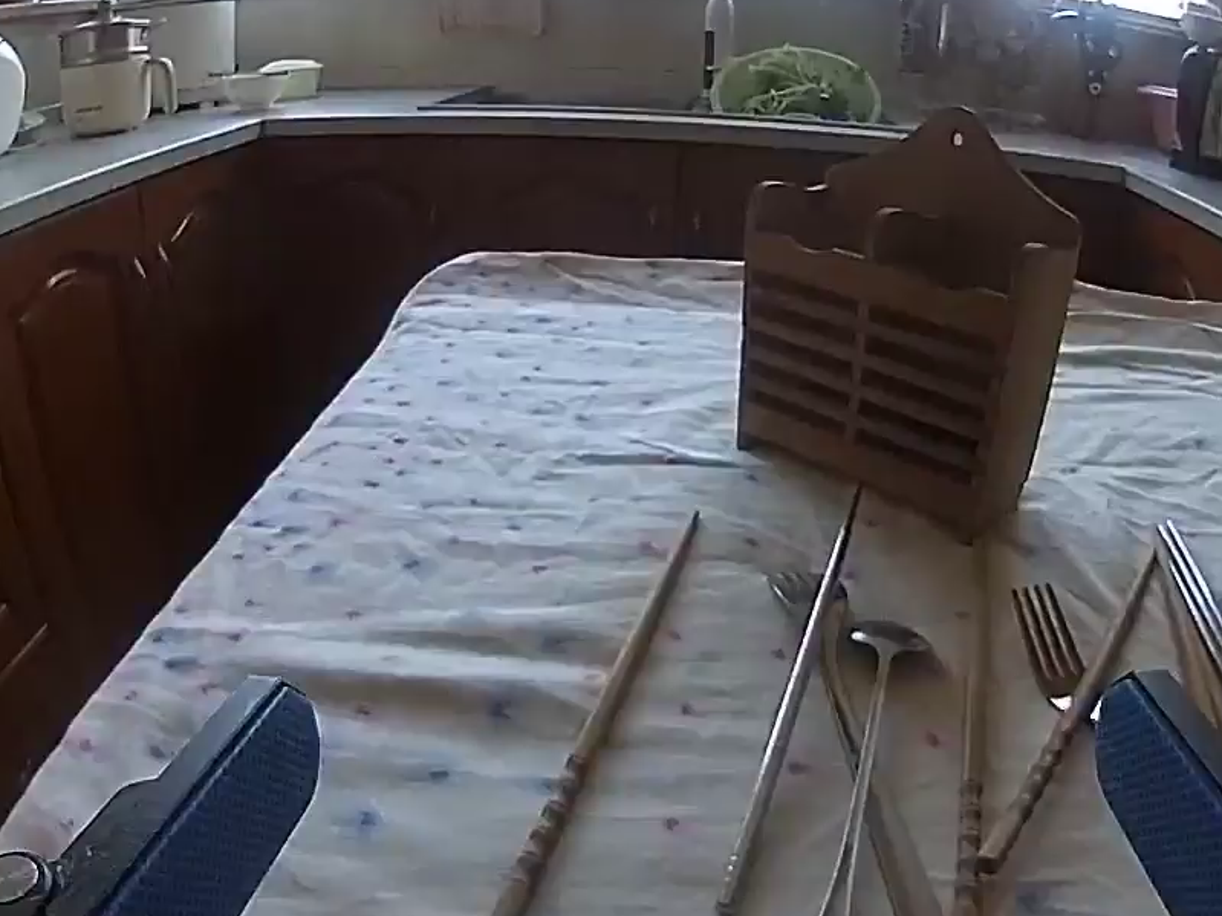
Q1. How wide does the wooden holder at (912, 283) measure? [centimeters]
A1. About 15.4 cm

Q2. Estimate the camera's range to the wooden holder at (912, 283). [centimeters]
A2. About 40.1 cm

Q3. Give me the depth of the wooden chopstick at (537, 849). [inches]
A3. About 9.5 in

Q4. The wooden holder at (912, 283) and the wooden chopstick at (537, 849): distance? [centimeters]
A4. About 27.6 cm

